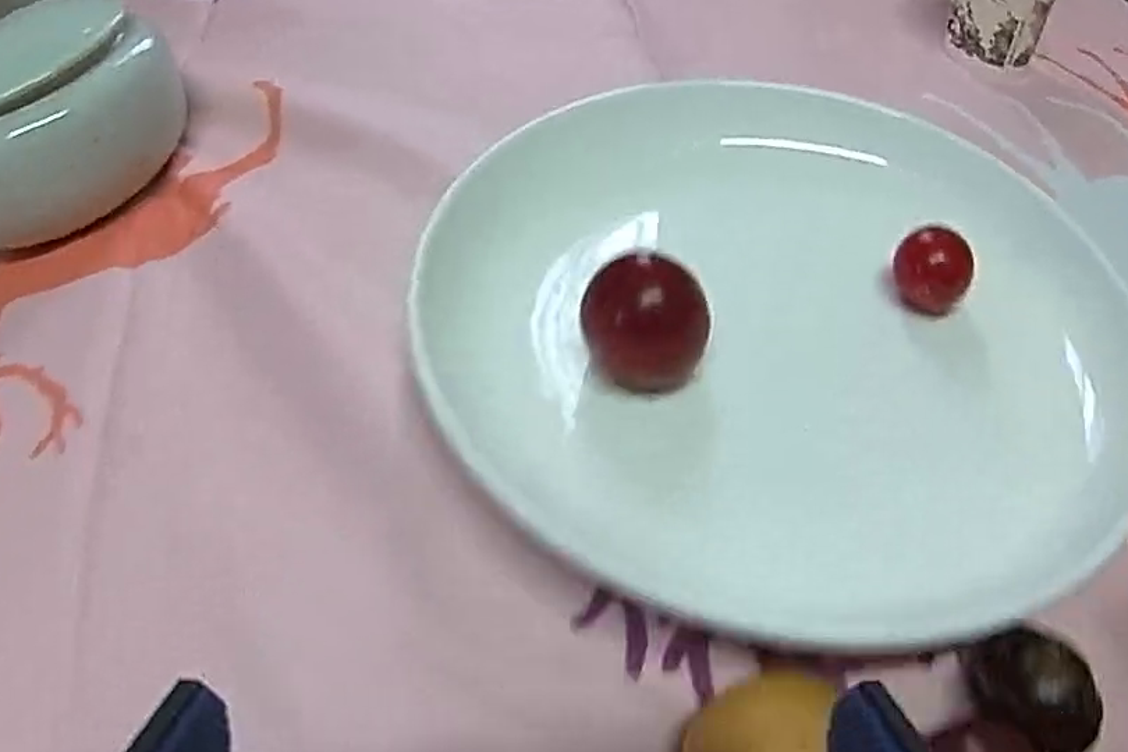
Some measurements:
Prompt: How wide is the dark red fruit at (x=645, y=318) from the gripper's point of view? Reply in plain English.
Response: That'd be about 4.0 cm.

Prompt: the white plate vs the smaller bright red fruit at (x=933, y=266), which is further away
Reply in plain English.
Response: The more distant is the smaller bright red fruit.

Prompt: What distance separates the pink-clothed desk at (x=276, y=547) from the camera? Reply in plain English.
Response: I'd say 24.5 cm.

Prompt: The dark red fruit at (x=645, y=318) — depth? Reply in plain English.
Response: That's 24.7 cm.

